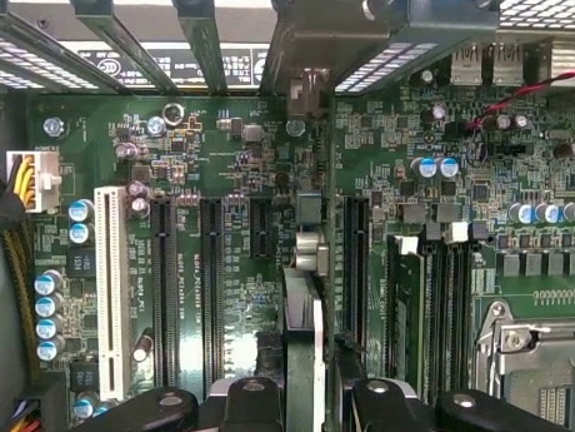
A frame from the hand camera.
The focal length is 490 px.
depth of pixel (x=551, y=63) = 18.9 cm
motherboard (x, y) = (x=224, y=214)
